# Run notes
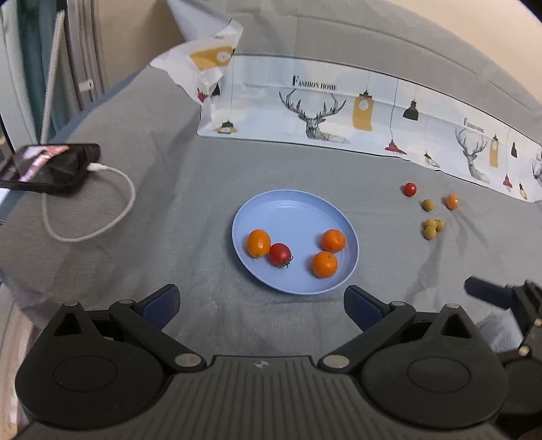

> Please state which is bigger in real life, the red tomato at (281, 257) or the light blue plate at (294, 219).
light blue plate
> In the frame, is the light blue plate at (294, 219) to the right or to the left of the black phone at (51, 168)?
right
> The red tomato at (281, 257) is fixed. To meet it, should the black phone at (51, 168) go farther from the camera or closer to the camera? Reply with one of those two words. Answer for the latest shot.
farther
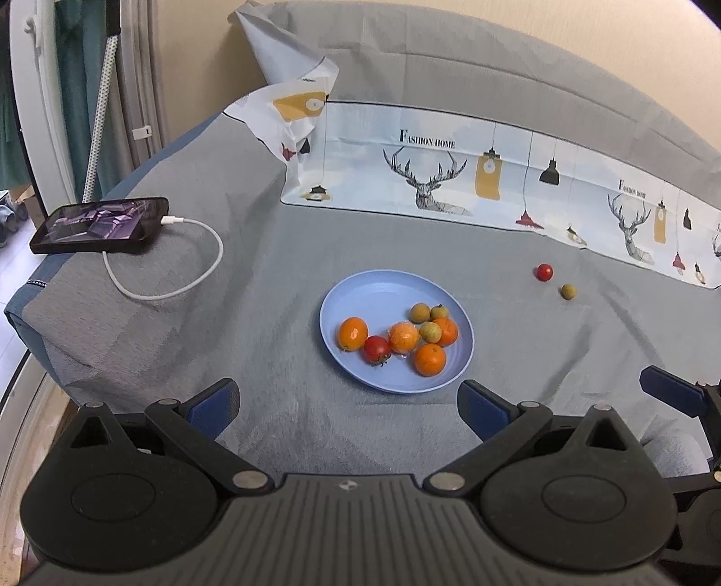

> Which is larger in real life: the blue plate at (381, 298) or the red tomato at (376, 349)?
blue plate
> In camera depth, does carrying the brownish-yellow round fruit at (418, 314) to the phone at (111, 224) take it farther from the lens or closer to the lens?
closer
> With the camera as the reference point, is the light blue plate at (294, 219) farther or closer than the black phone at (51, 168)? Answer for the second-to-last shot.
farther
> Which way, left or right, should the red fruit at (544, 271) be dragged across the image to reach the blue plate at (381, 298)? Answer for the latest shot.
left
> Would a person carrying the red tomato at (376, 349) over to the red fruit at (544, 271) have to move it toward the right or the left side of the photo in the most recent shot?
right
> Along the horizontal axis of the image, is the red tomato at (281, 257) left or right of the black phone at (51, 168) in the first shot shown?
right
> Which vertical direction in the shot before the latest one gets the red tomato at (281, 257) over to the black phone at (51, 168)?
up
